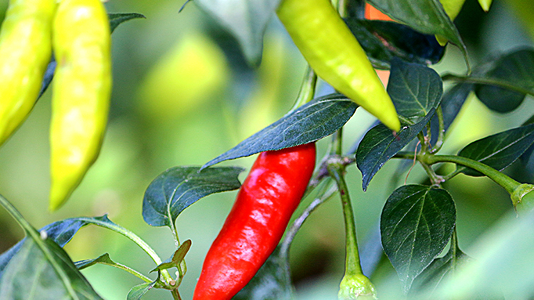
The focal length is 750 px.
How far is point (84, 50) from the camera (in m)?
0.161
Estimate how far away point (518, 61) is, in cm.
27.6
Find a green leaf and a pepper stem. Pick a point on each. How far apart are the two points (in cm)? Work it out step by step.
Green leaf: pixel (296, 128), depth ≈ 20.6 cm
Pepper stem: pixel (348, 215), depth ≈ 22.5 cm
Offset across the image ≈ 2.9 cm
Depth offset = 22.5 - 20.6 = 1.9 cm
Distance = sqrt(offset across the image^2 + depth offset^2) = sqrt(2.9^2 + 1.9^2) = 3.5 cm
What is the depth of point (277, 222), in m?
0.230
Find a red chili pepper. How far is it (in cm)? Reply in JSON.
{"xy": [250, 229], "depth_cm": 22.7}
